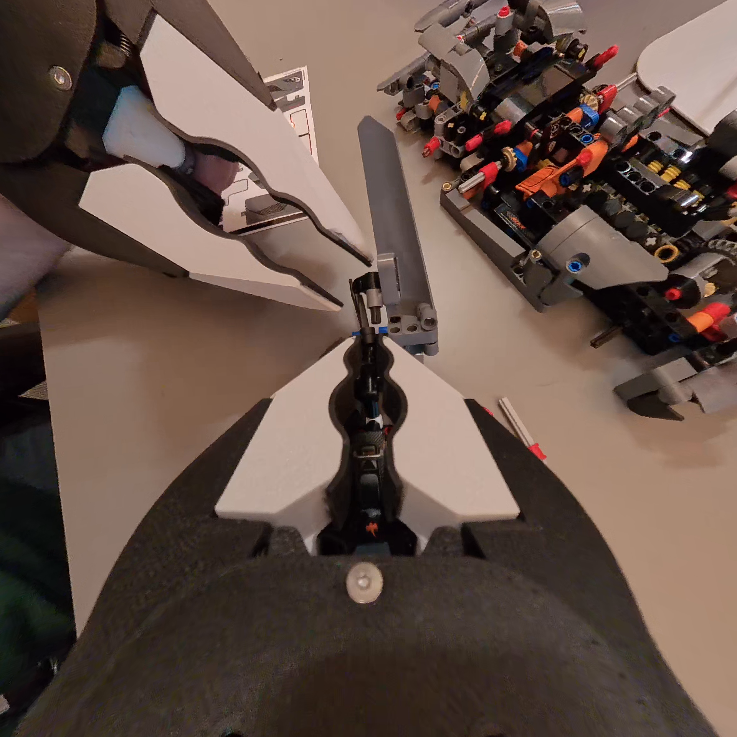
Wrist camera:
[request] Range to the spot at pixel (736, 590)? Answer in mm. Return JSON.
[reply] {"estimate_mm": 130}
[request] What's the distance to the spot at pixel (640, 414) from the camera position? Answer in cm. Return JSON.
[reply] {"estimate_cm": 14.8}
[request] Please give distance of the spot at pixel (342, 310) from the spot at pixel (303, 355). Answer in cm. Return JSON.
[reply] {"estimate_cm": 3.9}
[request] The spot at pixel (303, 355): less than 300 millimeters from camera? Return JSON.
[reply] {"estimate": true}
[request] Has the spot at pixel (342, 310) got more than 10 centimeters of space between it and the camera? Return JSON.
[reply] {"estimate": true}
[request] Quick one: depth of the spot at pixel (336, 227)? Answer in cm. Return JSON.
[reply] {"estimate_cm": 12.8}
